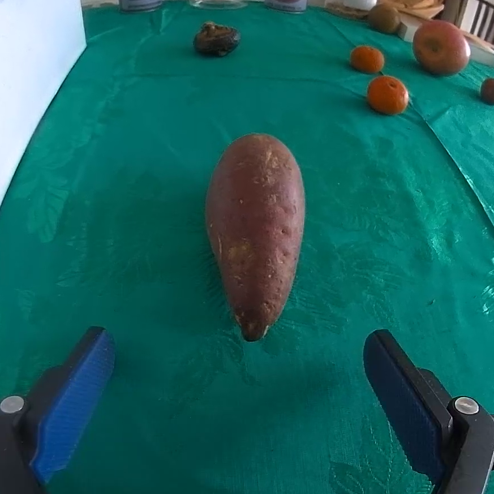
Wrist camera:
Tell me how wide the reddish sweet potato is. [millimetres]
It measures about 32 millimeters.

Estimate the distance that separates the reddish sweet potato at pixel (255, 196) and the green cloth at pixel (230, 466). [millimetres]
Roughly 91 millimeters in a straight line.

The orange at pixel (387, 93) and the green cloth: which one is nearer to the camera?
Closer: the green cloth

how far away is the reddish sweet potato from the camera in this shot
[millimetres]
It's roughly 120 millimeters from the lens.

